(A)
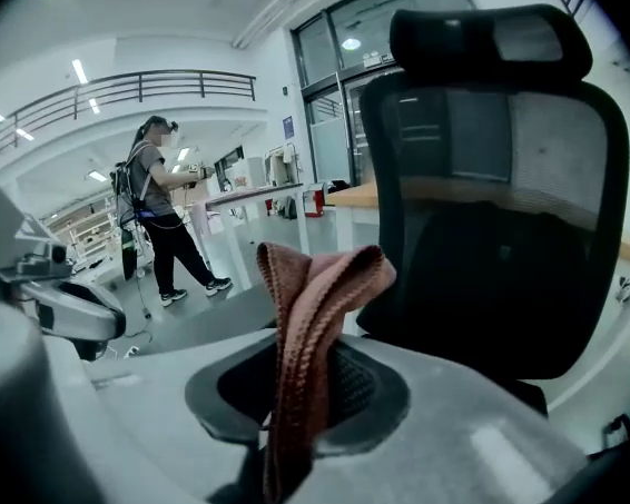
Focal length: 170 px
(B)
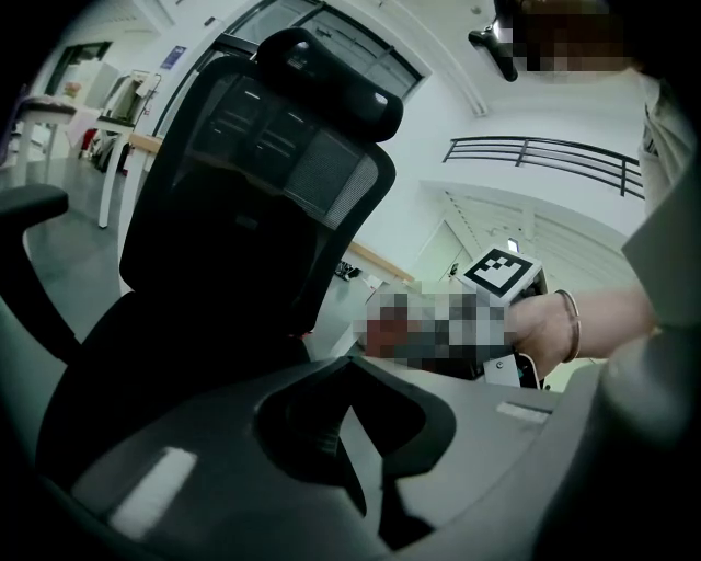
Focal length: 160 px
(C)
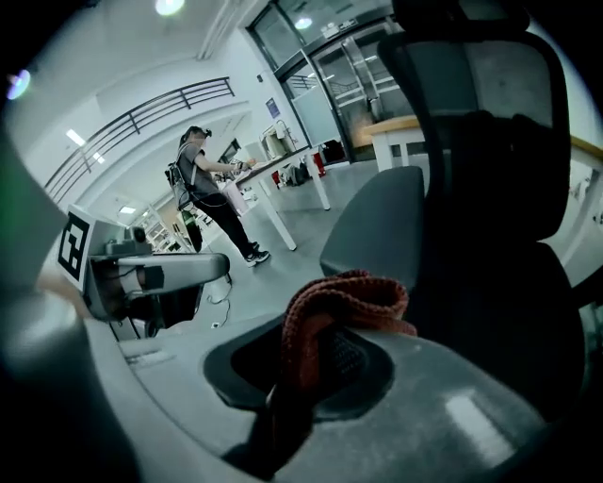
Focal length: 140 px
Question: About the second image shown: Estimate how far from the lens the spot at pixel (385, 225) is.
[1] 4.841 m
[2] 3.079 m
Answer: 2

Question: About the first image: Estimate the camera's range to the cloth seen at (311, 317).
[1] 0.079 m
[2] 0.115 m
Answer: 1

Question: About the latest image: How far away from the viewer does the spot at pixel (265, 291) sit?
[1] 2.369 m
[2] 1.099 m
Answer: 2

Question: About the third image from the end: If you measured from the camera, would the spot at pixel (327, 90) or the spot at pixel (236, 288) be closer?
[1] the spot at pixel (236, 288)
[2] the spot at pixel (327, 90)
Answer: 1

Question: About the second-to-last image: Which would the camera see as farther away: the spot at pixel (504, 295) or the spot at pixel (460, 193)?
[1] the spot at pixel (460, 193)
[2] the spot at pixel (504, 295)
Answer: 1

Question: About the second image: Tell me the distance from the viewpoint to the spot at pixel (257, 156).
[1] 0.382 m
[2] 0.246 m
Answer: 2

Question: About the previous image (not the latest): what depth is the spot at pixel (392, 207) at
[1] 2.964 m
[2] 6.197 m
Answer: 1

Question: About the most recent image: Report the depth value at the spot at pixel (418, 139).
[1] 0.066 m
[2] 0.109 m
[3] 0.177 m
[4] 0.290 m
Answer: 4

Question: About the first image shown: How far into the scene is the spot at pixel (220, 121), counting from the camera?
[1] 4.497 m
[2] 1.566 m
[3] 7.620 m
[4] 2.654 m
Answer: 4

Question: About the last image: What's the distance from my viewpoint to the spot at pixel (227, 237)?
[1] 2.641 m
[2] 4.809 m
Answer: 1

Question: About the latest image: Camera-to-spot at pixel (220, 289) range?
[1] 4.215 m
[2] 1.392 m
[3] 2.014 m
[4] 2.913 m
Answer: 2

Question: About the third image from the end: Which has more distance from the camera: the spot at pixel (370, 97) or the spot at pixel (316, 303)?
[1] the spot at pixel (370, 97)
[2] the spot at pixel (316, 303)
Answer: 1

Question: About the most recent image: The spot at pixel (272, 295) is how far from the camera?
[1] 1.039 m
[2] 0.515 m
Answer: 1

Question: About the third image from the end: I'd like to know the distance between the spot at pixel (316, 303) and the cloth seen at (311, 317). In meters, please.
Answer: 0.008 m

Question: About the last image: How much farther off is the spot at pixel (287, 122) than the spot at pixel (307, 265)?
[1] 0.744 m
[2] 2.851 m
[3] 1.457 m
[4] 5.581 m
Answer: 3

